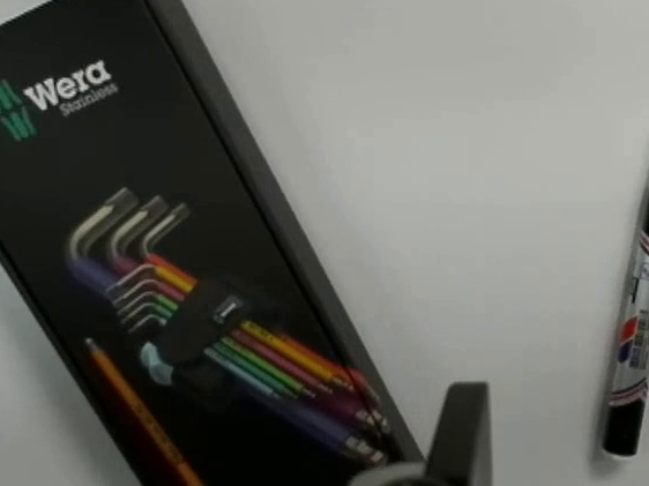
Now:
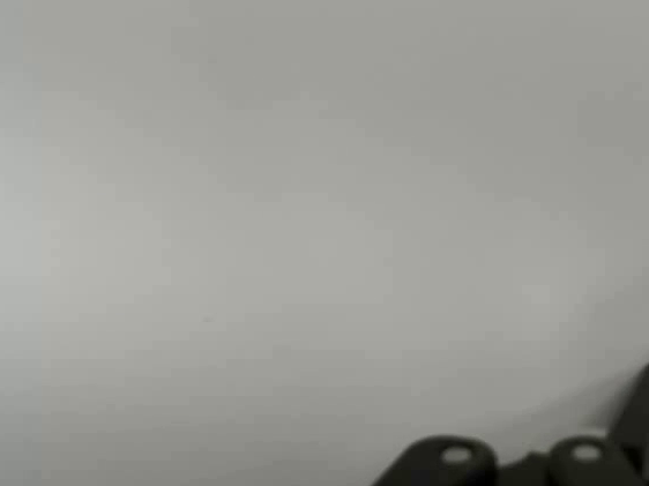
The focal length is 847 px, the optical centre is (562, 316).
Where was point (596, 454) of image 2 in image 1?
on the gripper
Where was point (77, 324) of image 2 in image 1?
[423, 6]
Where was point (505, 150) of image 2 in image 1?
[635, 7]
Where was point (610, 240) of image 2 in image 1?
out of view
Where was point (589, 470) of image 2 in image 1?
on the gripper
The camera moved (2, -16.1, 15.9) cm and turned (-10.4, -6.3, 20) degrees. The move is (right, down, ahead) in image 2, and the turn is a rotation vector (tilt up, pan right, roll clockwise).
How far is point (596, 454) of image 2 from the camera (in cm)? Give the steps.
Match in image 1: it moves with the camera, so can't triangulate
Estimated depth: about 12.4 cm
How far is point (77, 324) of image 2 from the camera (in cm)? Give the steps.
Match in image 1: (423, 6)
Lens distortion: small
With the camera's turn undone = (423, 6) rotated by (10.4, 6.3, -20) degrees = (377, -115)
Parallax in y = -115 - 324 = -439 px
Pixels from centre = -115 - 316 = -431 px
Depth = (focal length * move down - pixels from centre * move ahead) / parallax = (847 * (-16.1) - (-431) * 15.9) / (-439) = (-13636.7 - (-6852.9)) / (-439) = -6783.8 / (-439) = 15.5 cm
